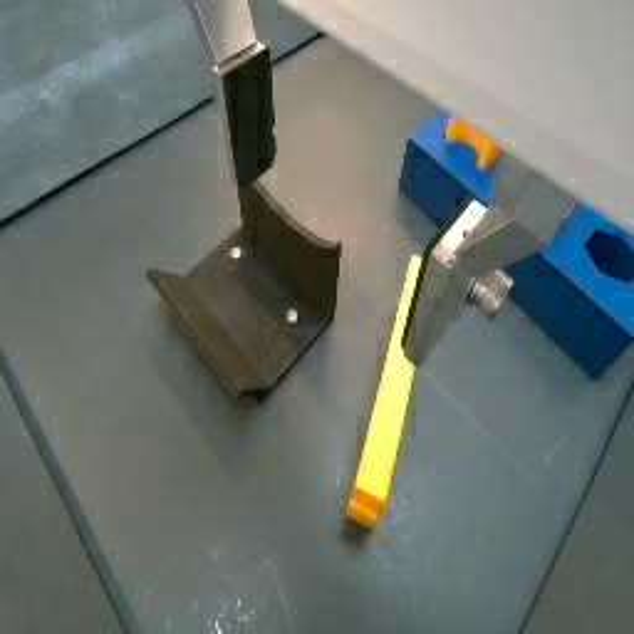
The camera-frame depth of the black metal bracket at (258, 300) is 34.2 cm.
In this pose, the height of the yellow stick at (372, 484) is 5.4 cm.
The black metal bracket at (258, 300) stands 6.0 cm high.
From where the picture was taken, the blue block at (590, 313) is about 29.9 cm away.
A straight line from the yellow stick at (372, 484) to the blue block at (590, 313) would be 21.0 cm long.
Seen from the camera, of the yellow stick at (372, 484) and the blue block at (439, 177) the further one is the blue block.
